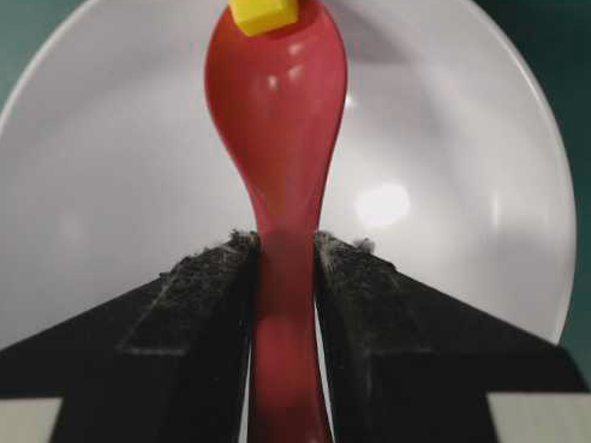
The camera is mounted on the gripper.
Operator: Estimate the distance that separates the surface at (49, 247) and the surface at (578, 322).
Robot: ~161 mm
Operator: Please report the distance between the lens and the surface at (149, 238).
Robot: ~240 mm
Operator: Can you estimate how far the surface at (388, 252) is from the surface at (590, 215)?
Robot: ~64 mm
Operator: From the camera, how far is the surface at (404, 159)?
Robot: ~228 mm
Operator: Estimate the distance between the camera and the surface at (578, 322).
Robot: ~244 mm
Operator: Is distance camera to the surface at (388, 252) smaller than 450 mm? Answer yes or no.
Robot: Yes
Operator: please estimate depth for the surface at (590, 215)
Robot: ~241 mm
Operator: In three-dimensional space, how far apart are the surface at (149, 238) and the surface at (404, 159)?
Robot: ~81 mm
